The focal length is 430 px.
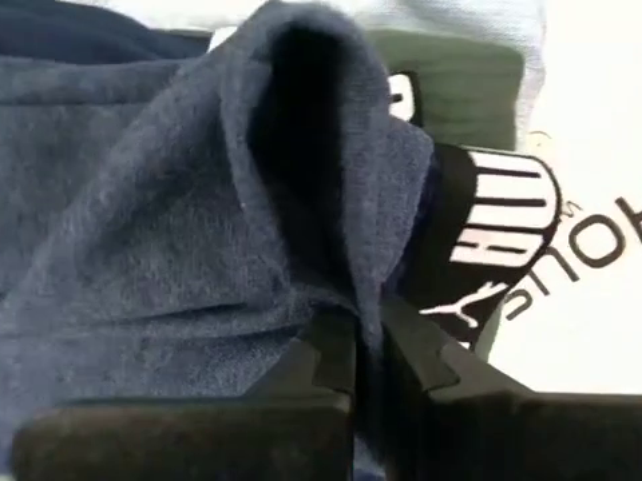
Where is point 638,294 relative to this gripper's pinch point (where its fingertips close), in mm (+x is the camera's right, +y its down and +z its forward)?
(163, 10, 128)

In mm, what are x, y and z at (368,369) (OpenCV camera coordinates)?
(9, 25, 85)

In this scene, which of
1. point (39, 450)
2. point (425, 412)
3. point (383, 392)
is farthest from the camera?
point (383, 392)

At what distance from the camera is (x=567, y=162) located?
9.67 inches

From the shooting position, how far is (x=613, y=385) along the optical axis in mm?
247

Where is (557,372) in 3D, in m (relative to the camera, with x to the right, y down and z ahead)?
(0.148, 0.083, 0.275)

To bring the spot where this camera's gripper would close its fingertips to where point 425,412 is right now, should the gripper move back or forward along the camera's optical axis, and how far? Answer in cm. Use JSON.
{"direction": "back", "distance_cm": 5.2}

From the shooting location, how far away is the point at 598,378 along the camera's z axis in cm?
25.3

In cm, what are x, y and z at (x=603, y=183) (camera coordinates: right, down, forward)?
(16.0, -3.2, 24.9)

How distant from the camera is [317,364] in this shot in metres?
0.067

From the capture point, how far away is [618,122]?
0.775 feet

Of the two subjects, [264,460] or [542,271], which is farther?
[542,271]

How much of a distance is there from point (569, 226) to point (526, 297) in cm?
5.0

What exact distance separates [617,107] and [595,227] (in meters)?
0.067

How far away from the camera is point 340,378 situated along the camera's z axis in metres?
0.063

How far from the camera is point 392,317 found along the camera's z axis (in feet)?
0.281

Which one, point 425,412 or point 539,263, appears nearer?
point 425,412

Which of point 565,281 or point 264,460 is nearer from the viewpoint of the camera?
point 264,460

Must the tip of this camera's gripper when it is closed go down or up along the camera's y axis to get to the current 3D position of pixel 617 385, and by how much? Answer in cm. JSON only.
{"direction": "down", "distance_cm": 6.2}

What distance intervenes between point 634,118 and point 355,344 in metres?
0.241

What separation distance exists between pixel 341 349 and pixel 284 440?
0.124 ft

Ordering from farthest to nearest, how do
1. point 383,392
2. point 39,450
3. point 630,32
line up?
point 630,32, point 383,392, point 39,450

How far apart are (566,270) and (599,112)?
0.304ft

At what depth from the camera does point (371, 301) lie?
0.309 ft

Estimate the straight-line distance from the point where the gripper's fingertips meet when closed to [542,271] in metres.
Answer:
0.204

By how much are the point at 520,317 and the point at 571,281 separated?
0.122 feet

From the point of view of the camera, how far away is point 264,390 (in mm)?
59
